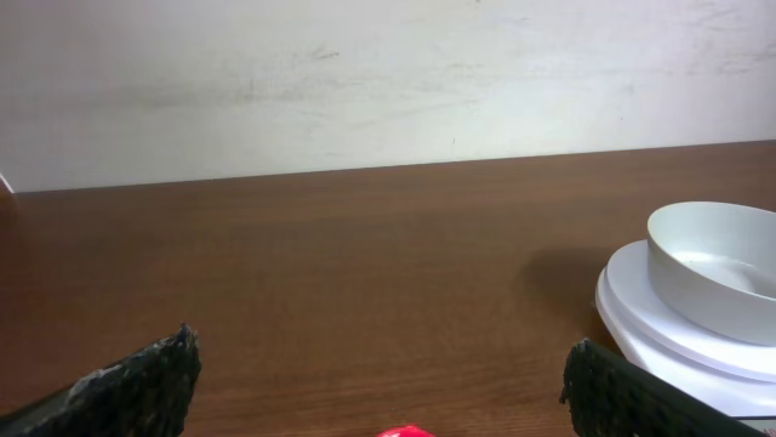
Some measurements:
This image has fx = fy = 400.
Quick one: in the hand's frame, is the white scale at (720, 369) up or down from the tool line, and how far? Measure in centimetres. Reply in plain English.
12.1 cm down in the tool frame.

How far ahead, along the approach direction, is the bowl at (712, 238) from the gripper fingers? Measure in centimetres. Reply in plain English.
20.6 cm ahead.

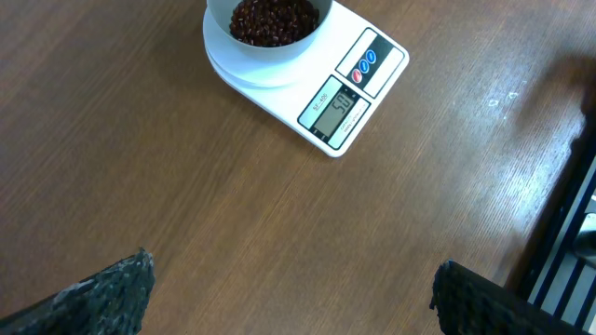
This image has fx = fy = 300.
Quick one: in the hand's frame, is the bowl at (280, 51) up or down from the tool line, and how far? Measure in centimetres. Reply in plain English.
4.5 cm up in the tool frame.

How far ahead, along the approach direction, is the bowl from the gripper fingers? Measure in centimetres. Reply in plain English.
23.4 cm ahead.

